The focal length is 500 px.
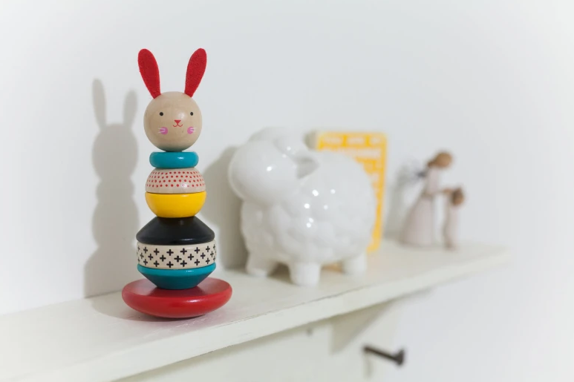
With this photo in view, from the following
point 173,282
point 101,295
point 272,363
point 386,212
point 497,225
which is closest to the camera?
point 173,282

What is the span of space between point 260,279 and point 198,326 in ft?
0.49

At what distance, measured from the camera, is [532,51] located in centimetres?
91

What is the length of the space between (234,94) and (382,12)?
0.93 ft

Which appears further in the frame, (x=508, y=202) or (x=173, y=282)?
(x=508, y=202)

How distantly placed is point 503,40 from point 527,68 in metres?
0.08

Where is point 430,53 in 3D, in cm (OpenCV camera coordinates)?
(23, -22, 78)

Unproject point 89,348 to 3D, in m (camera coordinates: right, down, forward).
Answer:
(-0.14, 0.12, 0.37)

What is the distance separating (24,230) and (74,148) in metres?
0.08

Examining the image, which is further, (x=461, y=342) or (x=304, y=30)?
(x=461, y=342)

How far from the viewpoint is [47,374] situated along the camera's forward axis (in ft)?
1.09

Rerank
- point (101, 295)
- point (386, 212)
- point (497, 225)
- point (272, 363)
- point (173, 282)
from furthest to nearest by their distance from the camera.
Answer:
point (497, 225) > point (386, 212) > point (272, 363) > point (101, 295) > point (173, 282)

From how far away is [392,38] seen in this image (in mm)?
724

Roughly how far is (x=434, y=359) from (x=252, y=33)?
676 millimetres

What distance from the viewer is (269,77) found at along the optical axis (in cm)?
59

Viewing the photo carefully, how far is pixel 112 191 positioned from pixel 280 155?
169 millimetres

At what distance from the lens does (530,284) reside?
98 centimetres

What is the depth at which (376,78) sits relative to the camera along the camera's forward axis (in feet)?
2.35

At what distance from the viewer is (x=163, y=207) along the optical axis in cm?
42

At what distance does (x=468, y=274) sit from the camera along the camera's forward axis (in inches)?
26.0

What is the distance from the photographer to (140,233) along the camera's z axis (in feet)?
1.38

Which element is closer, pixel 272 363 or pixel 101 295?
pixel 101 295

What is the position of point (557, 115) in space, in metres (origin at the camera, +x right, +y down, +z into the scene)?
(0.52, -0.14, 0.95)
